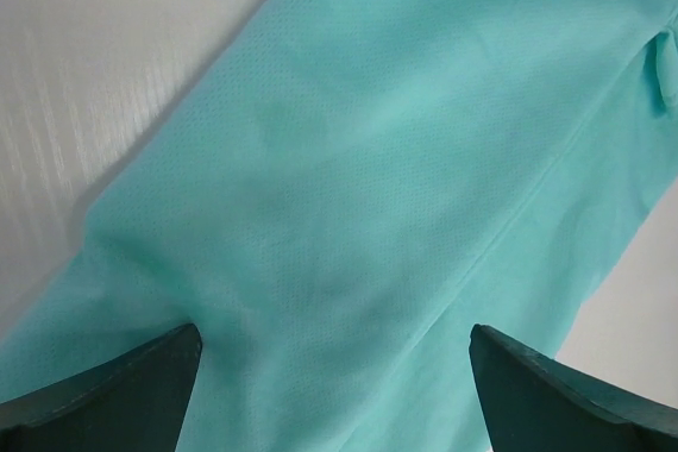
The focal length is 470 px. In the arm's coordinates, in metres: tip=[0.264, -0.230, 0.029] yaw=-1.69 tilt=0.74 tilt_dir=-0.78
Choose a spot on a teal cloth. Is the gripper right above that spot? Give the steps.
Teal cloth: pixel (400, 168)
Spot straight below the gripper: (308, 318)
Gap right in the picture ~ 0.037 m
Gap up in the picture ~ 0.050 m
Picture right, in the arm's axes = (cos(yaw), sin(yaw)) = (cos(-1.69), sin(-1.69)) = (-0.119, -0.993)
Picture up, in the arm's axes = (-sin(yaw), cos(yaw)) = (0.993, -0.119)
Move = gap right * picture right + gap up * picture up = 0.037 * (-0.119, -0.993) + 0.050 * (0.993, -0.119) = (0.045, -0.043) m
Goal = tip + move = (0.264, -0.230) + (0.045, -0.043) = (0.309, -0.273) m
Length of the move = sqrt(0.045**2 + (-0.043)**2) = 0.062 m
Lined up (within 0.02 m)? 0.062 >= 0.02, so no
